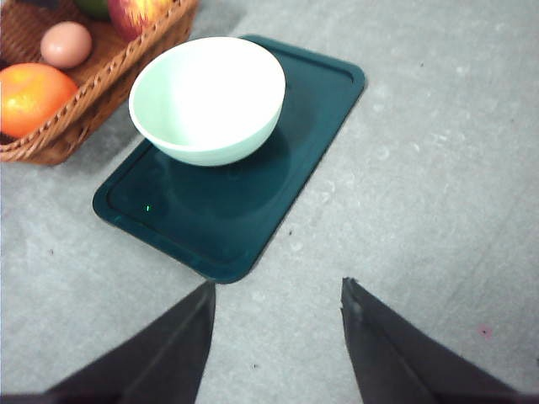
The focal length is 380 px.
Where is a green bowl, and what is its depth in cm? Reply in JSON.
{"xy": [206, 98], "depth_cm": 36.8}
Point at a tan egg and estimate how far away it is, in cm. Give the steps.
Pixel: (66, 44)
Edge pixels: (66, 22), (66, 68)
Size in the image = 68 - 22 = 46 px
Physical size: about 4.9 cm
Distance from the camera = focal length * physical size / size in the image = 380 * 4.9 / 46 = 40.5 cm
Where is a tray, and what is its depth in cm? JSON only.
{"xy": [212, 218], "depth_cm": 32.9}
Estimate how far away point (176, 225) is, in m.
0.328
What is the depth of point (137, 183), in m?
0.354
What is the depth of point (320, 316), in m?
0.285
